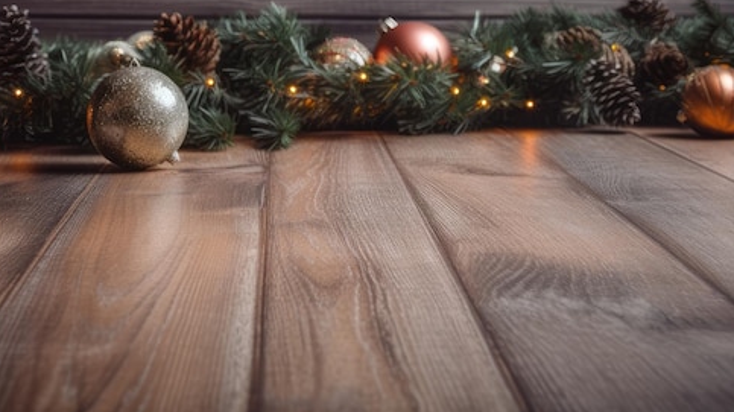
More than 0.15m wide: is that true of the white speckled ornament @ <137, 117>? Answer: no
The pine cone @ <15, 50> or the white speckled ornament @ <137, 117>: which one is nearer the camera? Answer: the white speckled ornament
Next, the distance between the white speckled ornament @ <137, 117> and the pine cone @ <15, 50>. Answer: 22.1cm
